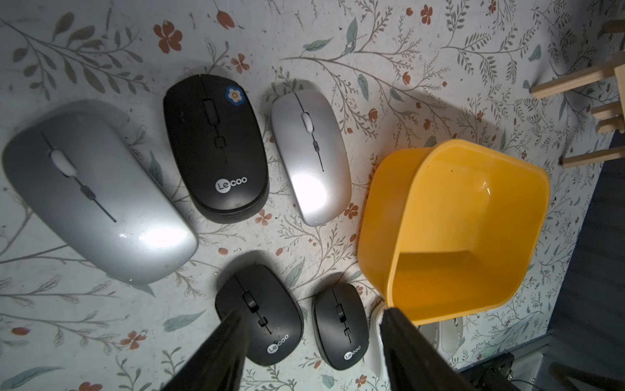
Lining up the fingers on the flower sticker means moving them 5.2 cm left and 7.7 cm up.
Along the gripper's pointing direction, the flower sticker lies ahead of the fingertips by 9.9 cm.
